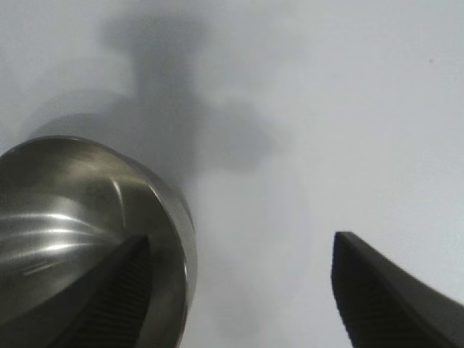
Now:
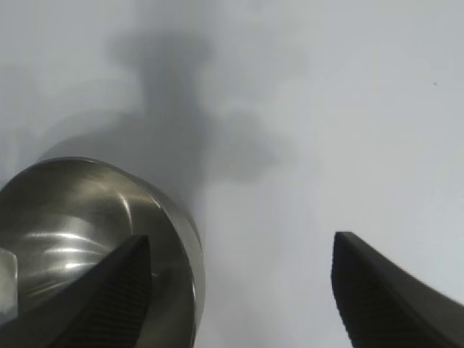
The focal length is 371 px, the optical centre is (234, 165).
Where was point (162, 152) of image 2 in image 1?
[153, 133]
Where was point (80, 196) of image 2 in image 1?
[69, 176]
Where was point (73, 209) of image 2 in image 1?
[63, 189]
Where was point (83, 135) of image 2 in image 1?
[72, 115]
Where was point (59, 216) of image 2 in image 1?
[48, 196]
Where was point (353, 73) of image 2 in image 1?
[347, 53]
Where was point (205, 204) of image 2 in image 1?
[197, 185]
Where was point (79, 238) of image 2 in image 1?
[69, 219]
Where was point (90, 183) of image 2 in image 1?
[79, 164]
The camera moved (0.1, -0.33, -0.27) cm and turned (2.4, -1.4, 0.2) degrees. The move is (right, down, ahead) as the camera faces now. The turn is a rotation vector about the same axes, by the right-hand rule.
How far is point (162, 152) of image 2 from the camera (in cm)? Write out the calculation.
Match in image 1: (153, 133)
Lens distortion: small
Without the rotation = (153, 133) rotated by (-2.4, 1.4, -0.2) degrees = (163, 149)
Disparity in y = 149 − 152 = -3 px, too small to triangulate
Estimated depth ≈ 35.8 cm
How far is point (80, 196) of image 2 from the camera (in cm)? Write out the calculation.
Match in image 1: (69, 176)
Lens distortion: small
Without the rotation = (69, 176) rotated by (-2.4, 1.4, -0.2) degrees = (79, 192)
Disparity in y = 192 − 196 = -4 px, too small to triangulate
Estimated depth ≈ 33.7 cm
